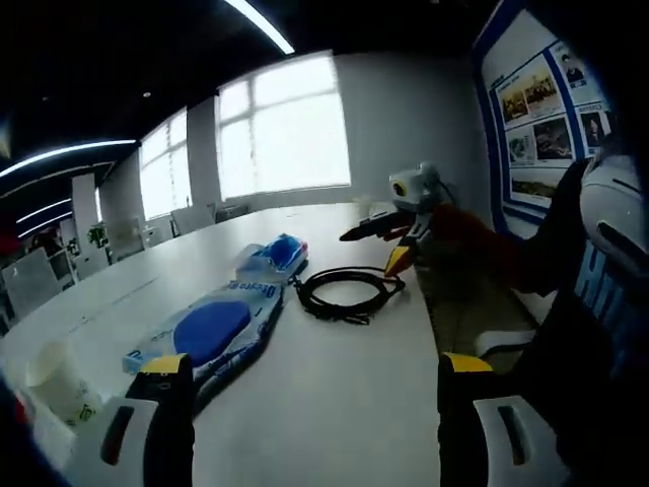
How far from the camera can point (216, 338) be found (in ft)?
0.64

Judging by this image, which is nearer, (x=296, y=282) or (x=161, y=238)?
(x=296, y=282)

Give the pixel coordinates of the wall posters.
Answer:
(537, 112)

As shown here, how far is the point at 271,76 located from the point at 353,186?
6.222 feet

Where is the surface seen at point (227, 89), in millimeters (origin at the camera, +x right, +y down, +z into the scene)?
(-1370, -2472, 2203)

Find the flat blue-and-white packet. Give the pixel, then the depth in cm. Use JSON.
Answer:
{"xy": [208, 333], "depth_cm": 20.0}

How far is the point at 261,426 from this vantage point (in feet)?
0.38

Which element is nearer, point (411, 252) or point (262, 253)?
point (411, 252)

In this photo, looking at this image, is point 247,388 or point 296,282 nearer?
point 247,388

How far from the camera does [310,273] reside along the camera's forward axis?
1.264 feet

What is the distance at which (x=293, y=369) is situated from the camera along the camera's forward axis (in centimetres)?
17.6

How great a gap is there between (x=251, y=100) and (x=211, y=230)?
2.28 m

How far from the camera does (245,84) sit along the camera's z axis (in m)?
2.12

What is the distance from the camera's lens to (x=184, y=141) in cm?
262.6

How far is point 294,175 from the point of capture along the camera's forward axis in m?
2.39

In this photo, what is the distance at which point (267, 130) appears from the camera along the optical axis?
2282mm

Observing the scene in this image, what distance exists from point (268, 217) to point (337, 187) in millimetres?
1262

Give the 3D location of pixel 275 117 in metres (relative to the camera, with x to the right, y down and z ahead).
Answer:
(-0.564, -1.740, 2.197)

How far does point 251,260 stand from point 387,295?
0.730 feet
